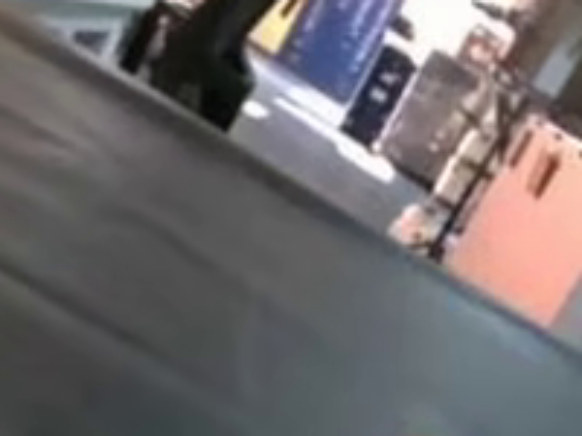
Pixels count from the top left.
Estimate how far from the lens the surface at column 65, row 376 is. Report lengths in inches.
10.4 in
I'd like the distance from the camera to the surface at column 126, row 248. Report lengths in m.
0.370 m
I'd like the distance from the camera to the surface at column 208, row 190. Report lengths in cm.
49.4 cm
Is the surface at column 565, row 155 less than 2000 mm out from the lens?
yes
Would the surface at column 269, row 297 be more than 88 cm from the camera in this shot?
no
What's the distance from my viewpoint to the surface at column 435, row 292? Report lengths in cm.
54.4 cm
